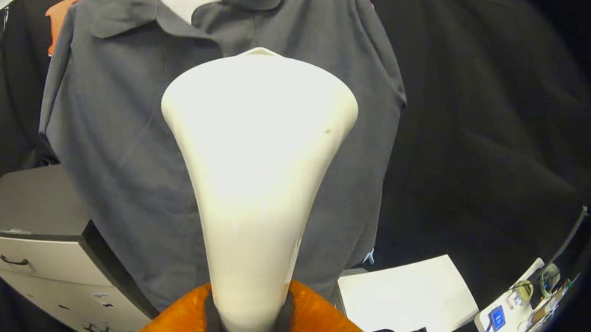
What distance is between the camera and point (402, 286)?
2.149 feet

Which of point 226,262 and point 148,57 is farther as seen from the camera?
point 148,57

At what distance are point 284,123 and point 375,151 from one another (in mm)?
218

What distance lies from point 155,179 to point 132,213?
0.069 m

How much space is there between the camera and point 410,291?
2.084ft

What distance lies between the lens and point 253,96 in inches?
3.90

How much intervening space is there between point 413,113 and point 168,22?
102.1 centimetres

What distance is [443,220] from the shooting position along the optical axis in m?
0.979

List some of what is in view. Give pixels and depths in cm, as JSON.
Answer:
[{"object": "flat white board", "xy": [407, 296], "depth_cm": 61.6}]

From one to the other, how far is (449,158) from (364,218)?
81.2 centimetres

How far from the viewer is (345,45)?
0.818 feet

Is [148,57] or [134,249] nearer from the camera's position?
[148,57]

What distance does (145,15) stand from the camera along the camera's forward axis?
17.2cm

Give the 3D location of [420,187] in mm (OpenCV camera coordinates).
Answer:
(589, 100, 1041)

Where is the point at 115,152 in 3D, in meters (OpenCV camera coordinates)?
(-0.212, -0.022, 0.235)

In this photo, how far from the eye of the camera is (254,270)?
95 mm

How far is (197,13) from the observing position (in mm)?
196

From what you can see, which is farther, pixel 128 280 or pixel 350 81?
pixel 128 280
